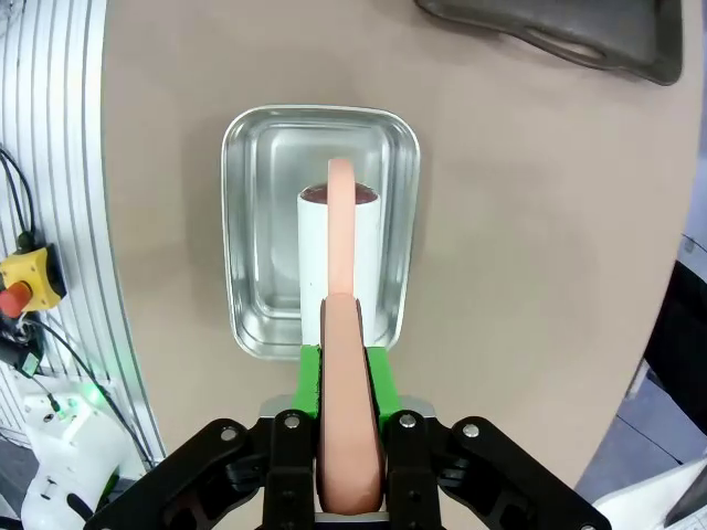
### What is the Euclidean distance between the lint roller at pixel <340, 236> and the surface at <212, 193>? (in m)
0.187

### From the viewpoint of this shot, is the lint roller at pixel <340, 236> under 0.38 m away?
yes

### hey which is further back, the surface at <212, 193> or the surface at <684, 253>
surface at <684, 253>

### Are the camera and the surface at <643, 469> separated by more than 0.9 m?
yes

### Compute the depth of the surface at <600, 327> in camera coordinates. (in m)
0.388

